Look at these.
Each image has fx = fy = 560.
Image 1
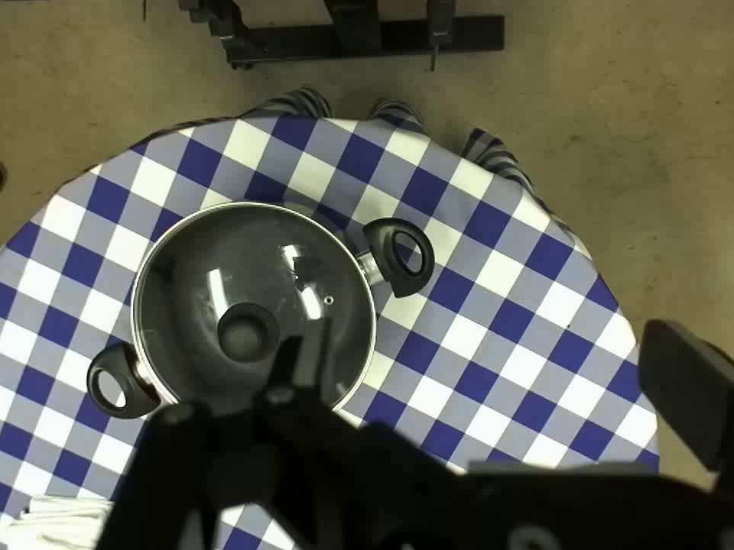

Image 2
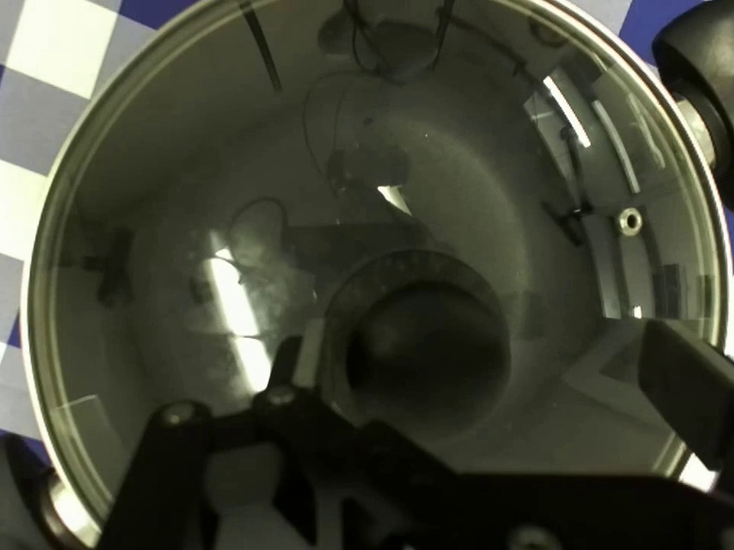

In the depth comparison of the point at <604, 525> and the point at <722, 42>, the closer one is the point at <604, 525>.
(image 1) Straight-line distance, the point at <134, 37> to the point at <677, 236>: 140.1 centimeters.
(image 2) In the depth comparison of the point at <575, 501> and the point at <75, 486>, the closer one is the point at <575, 501>.
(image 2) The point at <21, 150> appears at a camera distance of 27.8 centimeters.
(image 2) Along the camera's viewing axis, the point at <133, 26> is 27.6 centimeters out.
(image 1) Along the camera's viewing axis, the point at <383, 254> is 53.8 centimeters out.
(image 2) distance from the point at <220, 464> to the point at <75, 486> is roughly 11.8 centimeters
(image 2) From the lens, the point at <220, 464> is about 10.5 centimeters away.
